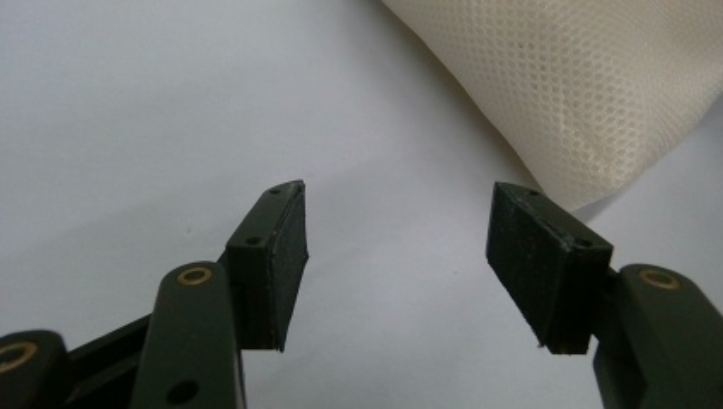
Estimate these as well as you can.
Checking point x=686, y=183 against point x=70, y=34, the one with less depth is point x=70, y=34.
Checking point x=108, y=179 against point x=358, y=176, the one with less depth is point x=108, y=179.
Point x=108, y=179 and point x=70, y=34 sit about 79 mm from each other.
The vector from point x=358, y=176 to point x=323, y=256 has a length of 45 mm.
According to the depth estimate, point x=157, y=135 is 163 mm from the camera.
